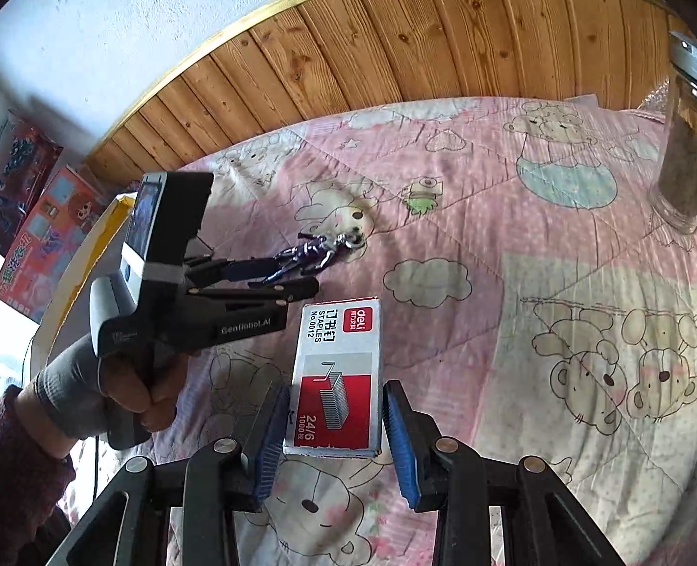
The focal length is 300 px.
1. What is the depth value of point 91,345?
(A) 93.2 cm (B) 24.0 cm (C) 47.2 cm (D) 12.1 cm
D
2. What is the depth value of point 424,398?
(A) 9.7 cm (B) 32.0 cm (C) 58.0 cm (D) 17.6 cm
D
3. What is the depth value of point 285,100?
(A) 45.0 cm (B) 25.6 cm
A
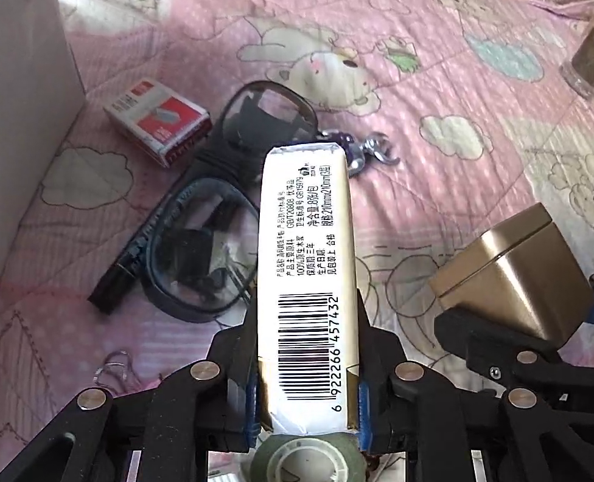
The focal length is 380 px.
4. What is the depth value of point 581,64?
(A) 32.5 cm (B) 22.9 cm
A
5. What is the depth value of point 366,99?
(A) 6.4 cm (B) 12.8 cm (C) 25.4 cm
C
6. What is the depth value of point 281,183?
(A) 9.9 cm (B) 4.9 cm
A
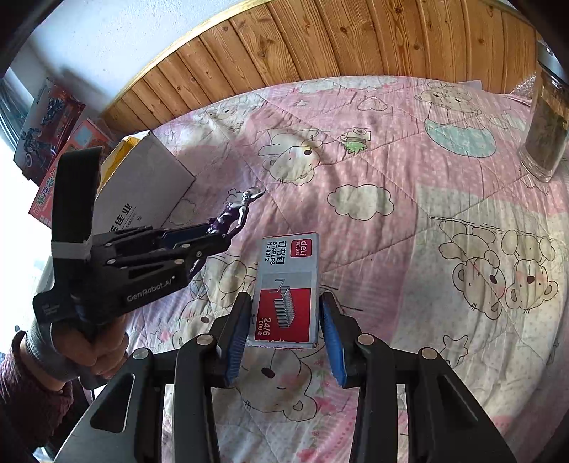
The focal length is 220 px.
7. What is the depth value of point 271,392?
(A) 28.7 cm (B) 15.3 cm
B
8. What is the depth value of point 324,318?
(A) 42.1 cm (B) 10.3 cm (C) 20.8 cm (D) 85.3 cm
B
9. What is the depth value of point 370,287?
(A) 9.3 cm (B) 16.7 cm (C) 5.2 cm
B
